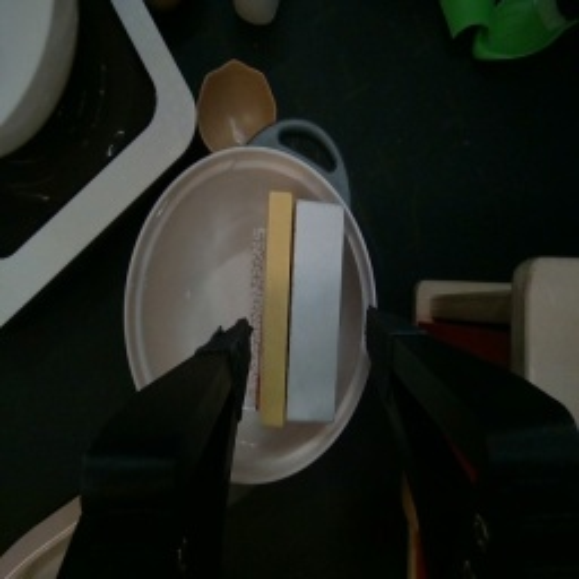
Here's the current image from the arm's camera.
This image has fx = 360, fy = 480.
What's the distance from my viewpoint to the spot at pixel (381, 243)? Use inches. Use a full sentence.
The spot at pixel (381, 243) sits 8.6 in from the camera.
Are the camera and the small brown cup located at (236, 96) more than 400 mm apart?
no
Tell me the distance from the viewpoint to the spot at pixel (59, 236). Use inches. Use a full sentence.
In this image, the depth of the spot at pixel (59, 236) is roughly 7.3 in.
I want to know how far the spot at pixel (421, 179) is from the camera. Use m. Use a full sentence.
Relative to the camera, the spot at pixel (421, 179) sits at a depth of 0.221 m.
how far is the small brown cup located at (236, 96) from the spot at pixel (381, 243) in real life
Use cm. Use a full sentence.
distance from the spot at pixel (381, 243) to the small brown cup located at (236, 96) is roughly 10.8 cm
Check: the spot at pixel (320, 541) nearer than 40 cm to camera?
yes
